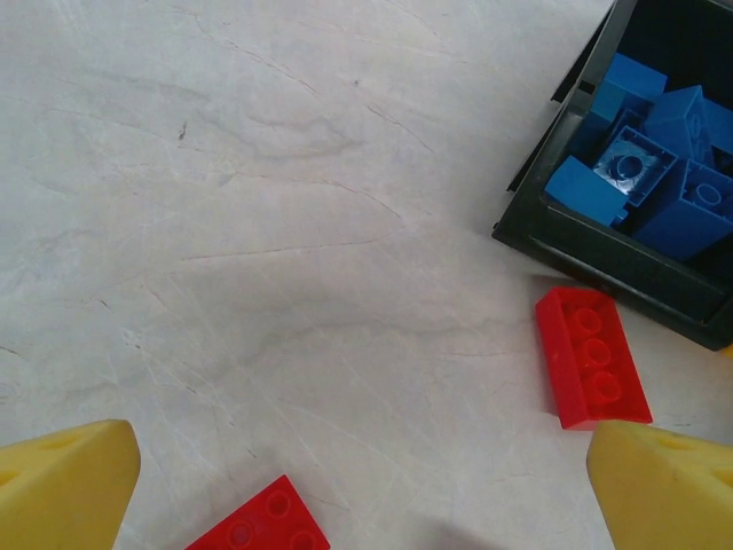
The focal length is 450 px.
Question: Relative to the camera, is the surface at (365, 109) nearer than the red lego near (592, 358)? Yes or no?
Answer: no

